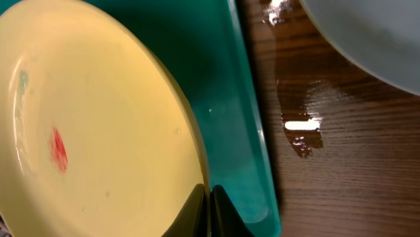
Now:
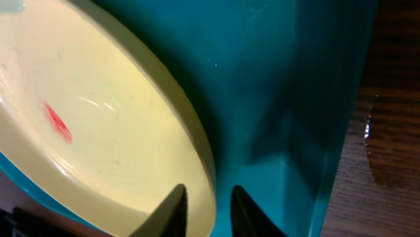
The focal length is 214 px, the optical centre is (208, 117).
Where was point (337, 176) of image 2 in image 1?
[280, 156]
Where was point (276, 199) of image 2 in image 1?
[255, 175]
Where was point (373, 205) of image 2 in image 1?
[304, 170]
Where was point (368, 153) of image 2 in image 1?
[289, 141]
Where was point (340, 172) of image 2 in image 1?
[281, 153]
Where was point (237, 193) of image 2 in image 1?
on the gripper
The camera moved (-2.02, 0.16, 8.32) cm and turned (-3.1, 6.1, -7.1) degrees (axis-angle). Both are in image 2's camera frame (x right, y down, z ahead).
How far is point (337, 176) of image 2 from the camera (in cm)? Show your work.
Match in image 1: (280, 156)
Lens distortion: small
Without the rotation = (280, 156) rotated by (3.1, -6.1, 7.1) degrees = (251, 150)
Shift in x = 251 − 337 = -86 px
Pixels from centre = 251 − 208 = 43 px
Depth = (focal length × move right − pixels from centre × move ahead) ÷ shift = (214 × (-2.02) − 43 × 8.32) ÷ (-86) = (-432.28 − 357.76) ÷ (-86) = -790.04 ÷ (-86) = 9.2 cm
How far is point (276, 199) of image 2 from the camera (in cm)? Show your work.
Match in image 1: (255, 175)
Lens distortion: small
Without the rotation = (255, 175) rotated by (3.1, -6.1, 7.1) degrees = (225, 166)
Shift in x = 225 − 276 = -51 px
Pixels from centre = 225 − 208 = 17 px
Depth = (focal length × move right − pixels from centre × move ahead) ÷ shift = (214 × (-2.02) − 17 × 8.32) ÷ (-51) = (-432.28 − 141.44) ÷ (-51) = -573.72 ÷ (-51) = 11.2 cm
